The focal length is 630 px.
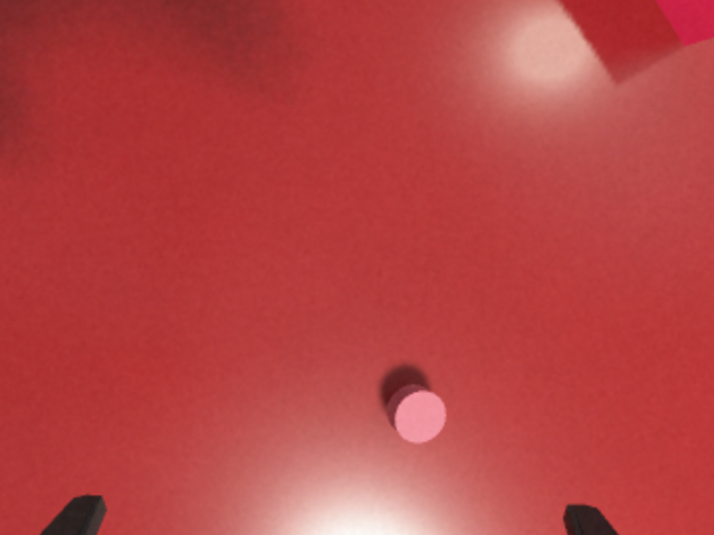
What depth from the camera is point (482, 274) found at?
261mm

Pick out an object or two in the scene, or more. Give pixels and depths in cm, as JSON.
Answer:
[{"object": "cap", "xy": [415, 413], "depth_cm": 24.4}]

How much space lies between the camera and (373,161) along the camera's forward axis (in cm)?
24.6

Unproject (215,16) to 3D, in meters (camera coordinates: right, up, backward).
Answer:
(-0.055, 0.097, -0.228)

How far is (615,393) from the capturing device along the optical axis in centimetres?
28.2

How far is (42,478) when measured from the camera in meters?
0.220

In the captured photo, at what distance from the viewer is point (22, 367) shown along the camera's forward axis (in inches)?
8.54

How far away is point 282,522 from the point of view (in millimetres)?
245

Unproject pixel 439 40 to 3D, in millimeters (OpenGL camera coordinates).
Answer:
(33, 94, -250)

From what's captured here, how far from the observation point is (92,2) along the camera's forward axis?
21.5 cm

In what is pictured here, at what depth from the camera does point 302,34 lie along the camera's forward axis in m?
0.236
